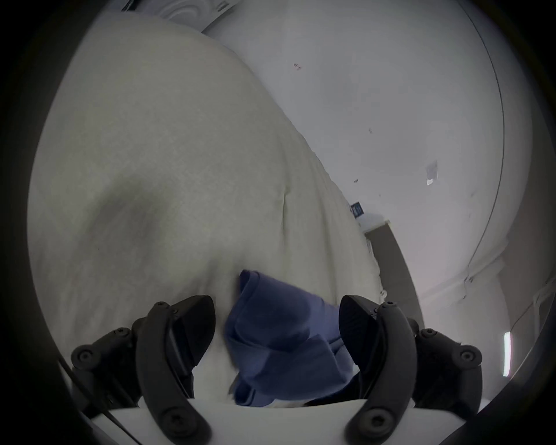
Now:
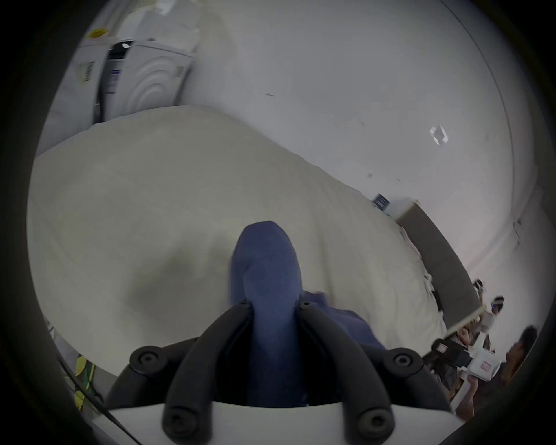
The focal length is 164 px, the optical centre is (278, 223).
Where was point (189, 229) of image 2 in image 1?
[203, 132]
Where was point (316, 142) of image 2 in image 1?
[322, 130]
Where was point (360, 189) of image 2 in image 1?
[343, 190]
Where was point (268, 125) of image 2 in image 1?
[283, 94]
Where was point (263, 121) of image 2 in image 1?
[281, 89]
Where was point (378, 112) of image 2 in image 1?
[390, 129]
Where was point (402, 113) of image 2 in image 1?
[409, 141]
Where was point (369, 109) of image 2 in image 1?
[383, 123]
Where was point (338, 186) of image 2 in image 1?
[329, 179]
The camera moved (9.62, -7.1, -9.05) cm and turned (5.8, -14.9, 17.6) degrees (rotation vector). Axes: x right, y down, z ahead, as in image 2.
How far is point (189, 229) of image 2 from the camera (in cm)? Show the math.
Same point in image 1: (203, 132)
Lens distortion: too large to triangulate
Depth by eye ≈ 27.0 cm
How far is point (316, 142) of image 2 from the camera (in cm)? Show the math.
Same point in image 1: (322, 130)
Lens distortion: too large to triangulate
Depth by eye ≈ 107.9 cm
